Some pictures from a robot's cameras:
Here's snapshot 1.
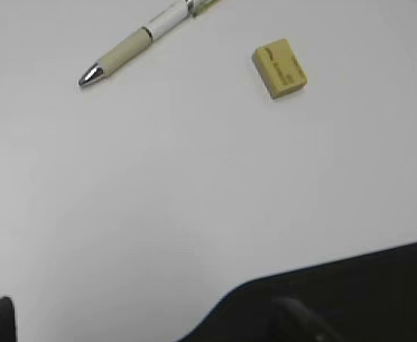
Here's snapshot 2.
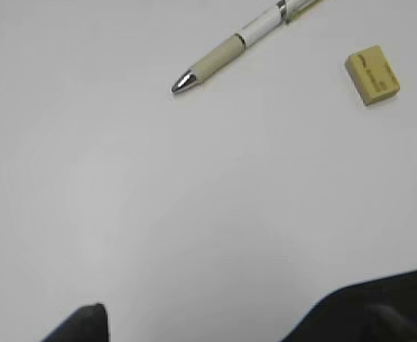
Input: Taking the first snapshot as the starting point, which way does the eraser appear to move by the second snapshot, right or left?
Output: right
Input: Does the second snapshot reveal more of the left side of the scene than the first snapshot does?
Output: yes
